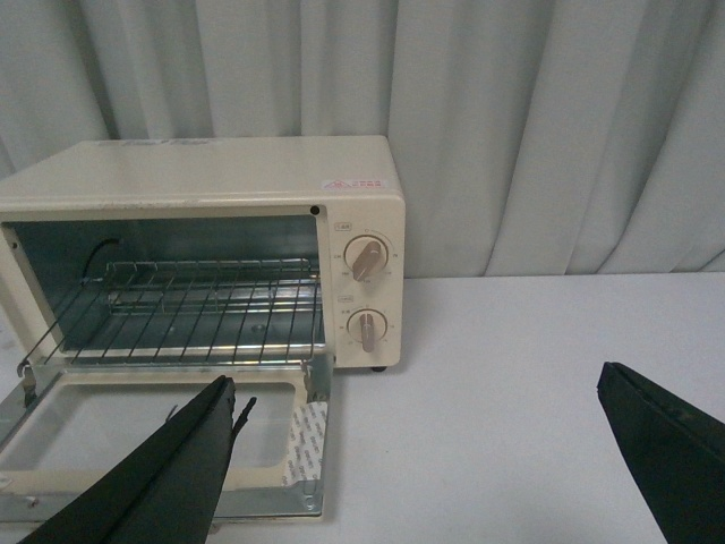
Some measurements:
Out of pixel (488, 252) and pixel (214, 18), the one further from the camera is pixel (488, 252).
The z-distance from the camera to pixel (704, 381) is 470 mm.
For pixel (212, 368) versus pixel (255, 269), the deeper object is pixel (255, 269).
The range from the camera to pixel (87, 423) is 419 mm.
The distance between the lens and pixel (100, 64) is 502 mm.
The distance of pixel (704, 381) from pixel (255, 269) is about 514 mm.
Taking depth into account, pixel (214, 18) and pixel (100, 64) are 157 mm apart.
